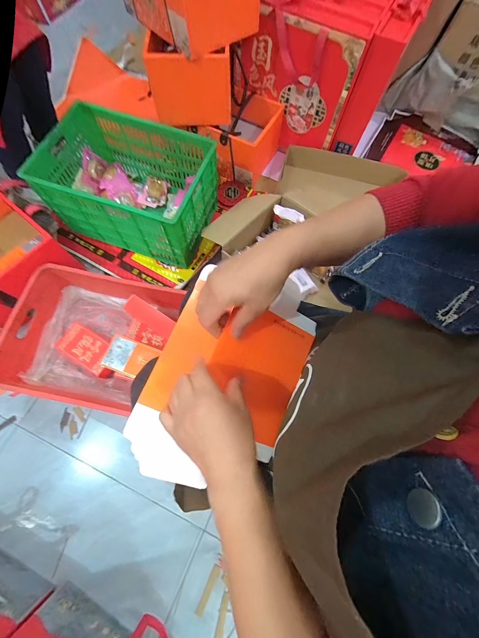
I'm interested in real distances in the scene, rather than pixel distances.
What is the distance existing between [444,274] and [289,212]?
692 mm

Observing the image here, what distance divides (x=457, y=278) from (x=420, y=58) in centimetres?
156.4

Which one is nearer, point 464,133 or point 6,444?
point 6,444

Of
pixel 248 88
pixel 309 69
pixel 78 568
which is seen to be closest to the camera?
pixel 78 568

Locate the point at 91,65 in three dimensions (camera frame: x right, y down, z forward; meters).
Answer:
(-0.690, -1.188, 1.198)

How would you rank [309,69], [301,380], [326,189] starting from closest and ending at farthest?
[301,380] < [309,69] < [326,189]

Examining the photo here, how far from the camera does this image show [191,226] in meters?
0.84

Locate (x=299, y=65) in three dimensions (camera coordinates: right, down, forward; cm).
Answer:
(19.2, -81.2, 82.0)

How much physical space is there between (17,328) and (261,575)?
0.85 m

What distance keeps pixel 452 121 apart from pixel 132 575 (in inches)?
77.76

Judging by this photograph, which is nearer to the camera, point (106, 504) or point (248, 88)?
point (106, 504)

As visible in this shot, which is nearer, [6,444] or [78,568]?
[78,568]

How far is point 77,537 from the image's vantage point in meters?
0.66

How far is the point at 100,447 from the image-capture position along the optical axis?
0.73 meters

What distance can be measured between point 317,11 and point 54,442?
145.5 cm

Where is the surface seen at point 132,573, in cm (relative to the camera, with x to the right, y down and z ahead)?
(-27.0, 64.7, 65.0)

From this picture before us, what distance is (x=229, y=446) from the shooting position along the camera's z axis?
24.3cm

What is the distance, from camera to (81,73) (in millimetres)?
1225

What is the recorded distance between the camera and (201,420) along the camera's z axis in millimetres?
249

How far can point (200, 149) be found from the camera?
2.720ft

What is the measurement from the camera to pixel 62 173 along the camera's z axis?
85.6cm

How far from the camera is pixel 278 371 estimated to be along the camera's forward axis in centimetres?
35.9

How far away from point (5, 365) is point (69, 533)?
47.2cm
